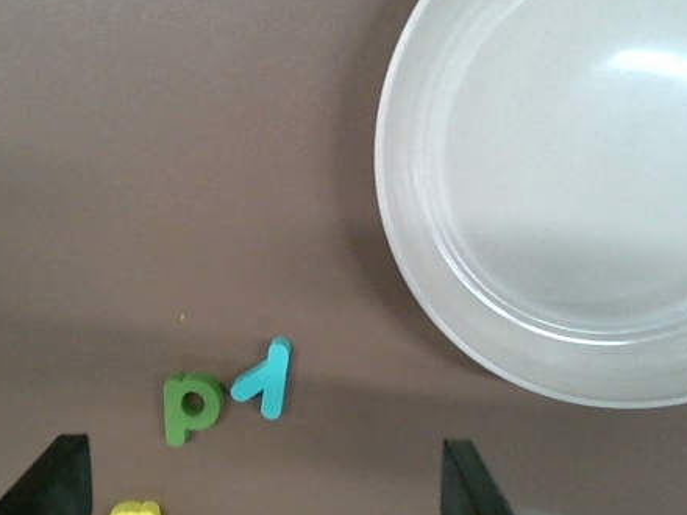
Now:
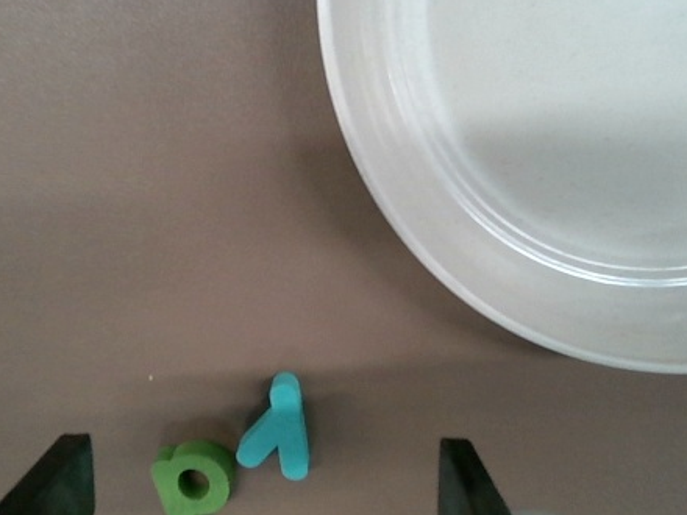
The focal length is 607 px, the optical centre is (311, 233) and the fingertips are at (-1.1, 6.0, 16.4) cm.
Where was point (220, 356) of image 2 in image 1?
[238, 314]
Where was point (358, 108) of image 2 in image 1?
[393, 203]
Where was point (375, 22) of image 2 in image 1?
[413, 128]
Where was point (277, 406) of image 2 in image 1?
[271, 360]
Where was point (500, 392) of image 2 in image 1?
[434, 387]
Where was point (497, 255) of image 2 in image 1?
[474, 307]
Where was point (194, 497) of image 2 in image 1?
[189, 414]
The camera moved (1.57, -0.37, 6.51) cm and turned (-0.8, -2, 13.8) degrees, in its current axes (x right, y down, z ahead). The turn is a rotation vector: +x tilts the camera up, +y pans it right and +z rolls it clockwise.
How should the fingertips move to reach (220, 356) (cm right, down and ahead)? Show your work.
Same point in image 1: (238, 314)
Lens distortion: small
With the camera's turn undone = (238, 314) rotated by (0.8, 2, -13.8) degrees = (280, 318)
Shift in x = 280 - 220 = 60 px
Pixels from centre = 280 - 311 = -31 px
Depth = (focal length * move right - pixels from centre * move ahead) / shift = (607 * 1.57 - (-31) * 6.51) / 60 = (952.99 - (-201.81)) / 60 = 1154.8 / 60 = 19.2 cm
Right of the camera = (x - centre x) * depth / focal length = (220 - 311) * 19.2 / 607 = -2.9 cm
Down from the camera = (y - centre y) * depth / focal length = (356 - 233) * 19.2 / 607 = 3.9 cm
From the fingertips = (right, down, depth) - fingertips = (-2.9, 3.9, 19.2) - (-1.1, 6.0, 16.4) = (-1.8, -2.1, 2.8) cm
Between the fingers? no
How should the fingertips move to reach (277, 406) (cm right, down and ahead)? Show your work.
Same point in image 1: (271, 360)
Lens distortion: small
With the camera's turn undone = (271, 360) rotated by (0.8, 2, -13.8) degrees = (322, 354)
Shift in y = 354 - 406 = -52 px
Pixels from centre = 354 - 233 = 121 px
Depth = (focal length * move down - pixels from centre * move ahead) / shift = (607 * (-0.37) - 121 * 6.51) / (-52) = (-224.59 - 787.71) / (-52) = -1012.3 / (-52) = 19.5 cm
Right of the camera = (x - centre x) * depth / focal length = (277 - 311) * 19.5 / 607 = -1.1 cm
Down from the camera = (y - centre y) * depth / focal length = (406 - 233) * 19.5 / 607 = 5.6 cm
From the fingertips = (right, down, depth) - fingertips = (-1.1, 5.6, 19.5) - (-1.1, 6.0, 16.4) = (0.0, -0.4, 3.1) cm
Between the fingers? no
